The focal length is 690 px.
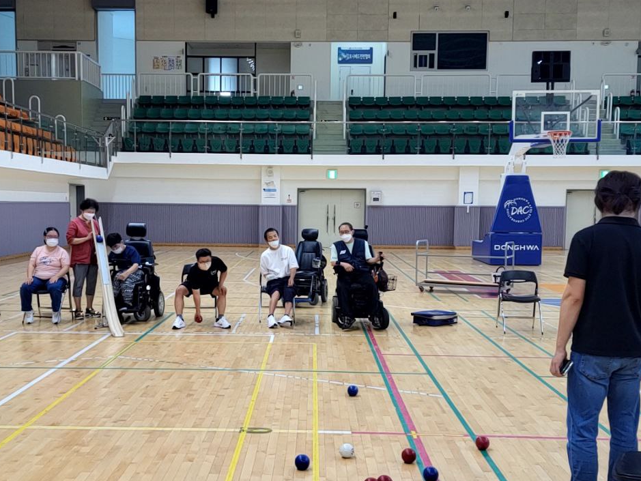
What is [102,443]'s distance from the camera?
5.15 meters

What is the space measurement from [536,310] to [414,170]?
1390 centimetres

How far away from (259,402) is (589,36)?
1036 inches

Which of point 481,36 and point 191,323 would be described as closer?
point 191,323

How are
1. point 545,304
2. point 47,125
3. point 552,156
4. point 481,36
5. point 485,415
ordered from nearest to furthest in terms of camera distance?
point 485,415 < point 545,304 < point 47,125 < point 552,156 < point 481,36

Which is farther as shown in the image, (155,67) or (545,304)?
(155,67)

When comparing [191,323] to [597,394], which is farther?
[191,323]

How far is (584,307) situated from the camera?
11.9 feet

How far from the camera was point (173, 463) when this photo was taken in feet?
15.8

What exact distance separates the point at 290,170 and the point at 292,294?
1597cm

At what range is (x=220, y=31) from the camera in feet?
91.5

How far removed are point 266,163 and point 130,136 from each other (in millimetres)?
4967

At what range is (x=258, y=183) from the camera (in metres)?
25.9

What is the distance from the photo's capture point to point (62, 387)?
21.8 feet

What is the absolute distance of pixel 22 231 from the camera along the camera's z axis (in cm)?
2042

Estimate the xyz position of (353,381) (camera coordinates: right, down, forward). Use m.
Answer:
(0.34, 1.46, 7.18)

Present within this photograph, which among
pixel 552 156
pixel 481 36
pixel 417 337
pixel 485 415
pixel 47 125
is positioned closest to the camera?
pixel 485 415

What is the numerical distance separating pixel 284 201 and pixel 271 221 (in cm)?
90

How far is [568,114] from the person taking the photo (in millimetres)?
19418

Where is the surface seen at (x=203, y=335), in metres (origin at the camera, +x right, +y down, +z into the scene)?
(-1.60, 1.30, 9.45)

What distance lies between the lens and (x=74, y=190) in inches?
994

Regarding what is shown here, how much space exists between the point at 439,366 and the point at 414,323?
2737mm

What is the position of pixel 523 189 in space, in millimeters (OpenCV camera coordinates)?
(5540, -1395, 19400)
